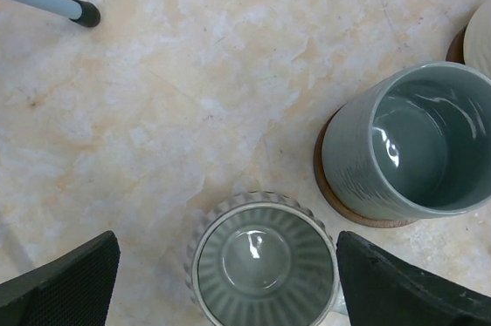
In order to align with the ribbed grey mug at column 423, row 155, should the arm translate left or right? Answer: It's right for the ribbed grey mug at column 423, row 155.
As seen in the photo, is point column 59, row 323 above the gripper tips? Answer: No.
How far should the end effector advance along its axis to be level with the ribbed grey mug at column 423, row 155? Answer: Around 13.4 centimeters forward.
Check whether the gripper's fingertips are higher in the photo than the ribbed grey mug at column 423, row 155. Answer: No.
